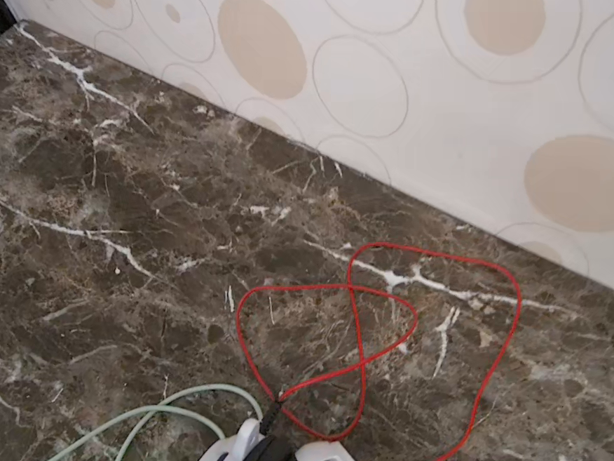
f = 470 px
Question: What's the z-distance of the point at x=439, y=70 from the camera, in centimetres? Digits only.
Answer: 39.7

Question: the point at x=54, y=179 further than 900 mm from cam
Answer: No

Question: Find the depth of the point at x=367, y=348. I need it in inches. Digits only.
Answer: 16.9

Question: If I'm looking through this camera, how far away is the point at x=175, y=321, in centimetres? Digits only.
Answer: 45.8

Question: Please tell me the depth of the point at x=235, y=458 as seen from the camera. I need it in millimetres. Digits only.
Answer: 303

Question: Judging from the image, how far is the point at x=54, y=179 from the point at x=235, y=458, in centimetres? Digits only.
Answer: 38.9

